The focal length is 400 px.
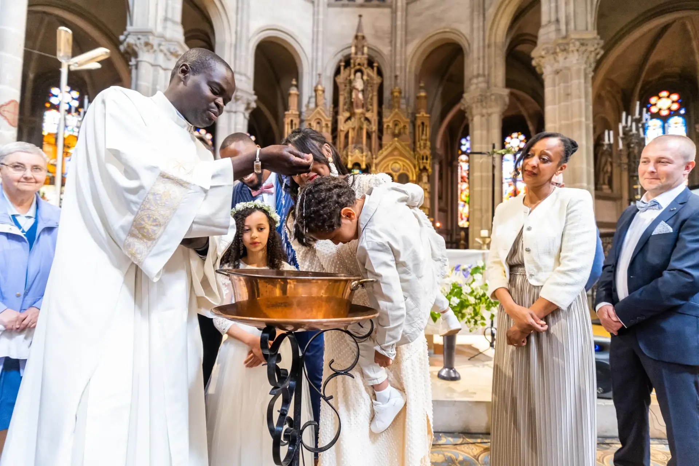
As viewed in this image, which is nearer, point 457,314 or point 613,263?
point 613,263

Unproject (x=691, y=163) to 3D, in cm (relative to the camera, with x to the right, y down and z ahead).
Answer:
(166, -34, 197)

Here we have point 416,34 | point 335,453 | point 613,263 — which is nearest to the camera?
point 335,453

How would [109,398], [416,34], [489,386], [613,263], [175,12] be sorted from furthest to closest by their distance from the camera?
1. [416,34]
2. [175,12]
3. [489,386]
4. [613,263]
5. [109,398]

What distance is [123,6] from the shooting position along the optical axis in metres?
11.7

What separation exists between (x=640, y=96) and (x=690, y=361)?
1531 cm

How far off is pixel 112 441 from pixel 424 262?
1.08 metres

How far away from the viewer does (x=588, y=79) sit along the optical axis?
777cm

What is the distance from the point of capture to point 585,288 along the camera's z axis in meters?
1.87

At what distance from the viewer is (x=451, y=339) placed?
3.25 meters

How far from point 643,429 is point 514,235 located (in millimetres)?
1172

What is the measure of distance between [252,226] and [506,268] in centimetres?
129

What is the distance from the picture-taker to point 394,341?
135cm

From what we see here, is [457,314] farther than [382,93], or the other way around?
[382,93]

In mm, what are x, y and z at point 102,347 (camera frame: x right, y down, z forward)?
(-690, 320, 1129)

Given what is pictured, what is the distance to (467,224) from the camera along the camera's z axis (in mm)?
16359

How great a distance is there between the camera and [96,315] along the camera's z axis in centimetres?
111

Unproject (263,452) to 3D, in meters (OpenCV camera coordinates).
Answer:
(-0.36, 0.92, 1.69)

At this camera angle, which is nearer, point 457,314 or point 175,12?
point 457,314

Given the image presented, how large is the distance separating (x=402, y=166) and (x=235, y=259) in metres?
9.10

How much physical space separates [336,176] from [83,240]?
832 mm

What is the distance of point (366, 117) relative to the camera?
1118cm

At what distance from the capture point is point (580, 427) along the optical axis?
1728 mm
